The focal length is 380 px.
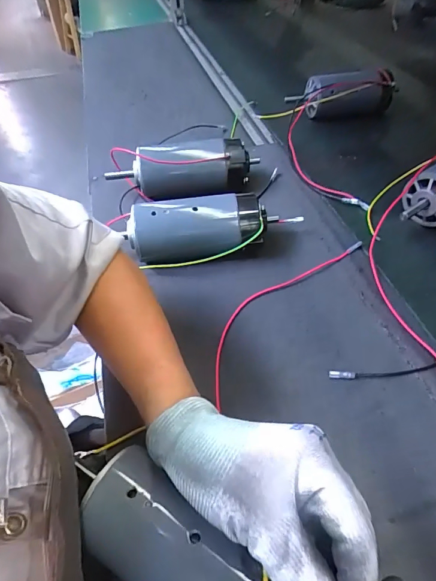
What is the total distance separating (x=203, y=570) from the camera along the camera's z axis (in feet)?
0.76

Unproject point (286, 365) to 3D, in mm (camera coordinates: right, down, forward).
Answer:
(71, 77, 398)

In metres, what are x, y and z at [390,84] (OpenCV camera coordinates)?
(0.328, -0.391, 0.732)

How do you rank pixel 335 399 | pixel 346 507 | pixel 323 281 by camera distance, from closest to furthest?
1. pixel 346 507
2. pixel 335 399
3. pixel 323 281

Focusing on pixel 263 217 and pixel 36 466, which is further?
pixel 263 217

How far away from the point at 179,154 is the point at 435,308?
1.306ft

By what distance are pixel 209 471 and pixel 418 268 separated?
1.305 feet

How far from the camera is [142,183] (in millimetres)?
589

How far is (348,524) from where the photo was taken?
18.7cm

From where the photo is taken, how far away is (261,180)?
0.61 metres

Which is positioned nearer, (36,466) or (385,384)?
(36,466)

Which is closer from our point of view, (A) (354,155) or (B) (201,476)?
(B) (201,476)

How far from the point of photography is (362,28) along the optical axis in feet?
3.54

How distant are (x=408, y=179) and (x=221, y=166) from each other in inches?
10.39

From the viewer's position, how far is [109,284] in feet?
1.02

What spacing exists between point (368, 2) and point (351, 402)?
4.910ft

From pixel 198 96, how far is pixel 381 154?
456mm

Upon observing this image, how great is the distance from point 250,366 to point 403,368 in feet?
0.50

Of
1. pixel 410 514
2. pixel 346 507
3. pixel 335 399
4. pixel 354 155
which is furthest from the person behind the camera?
pixel 354 155

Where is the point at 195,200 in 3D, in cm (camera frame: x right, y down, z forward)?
(-2.8, -11.2, 48.2)

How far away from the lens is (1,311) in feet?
0.73

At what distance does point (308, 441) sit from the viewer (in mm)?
208

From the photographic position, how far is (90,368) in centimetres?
95.4
